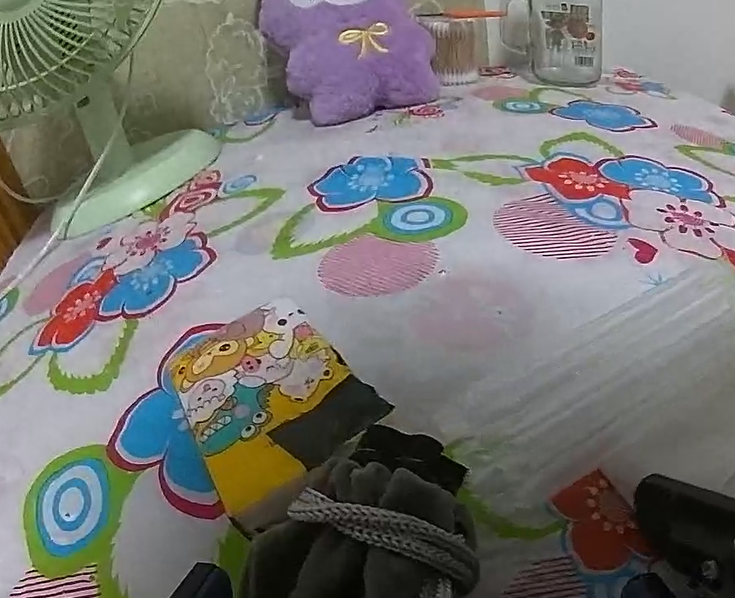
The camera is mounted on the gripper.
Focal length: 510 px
[request] Guess how far the grey drawstring bag near [362, 595] is from the lens.
[reply] roughly 3.2 in
[request] Tell me how far into the scene the surface at [41, 162] sits, measured from the camera.
[reply] roughly 19.4 in
[request] Is the flat cartoon-print packet near [260, 398] less than 3 in from the camera?
[reply] no
[request] What's the depth to the surface at [509, 80]?
[reply] roughly 19.8 in
[request] The surface at [152, 546] closer than the surface at [461, 546]?
[reply] no
[request] How far off is the surface at [426, 116] from whoever took this picture?
[reply] roughly 16.4 in
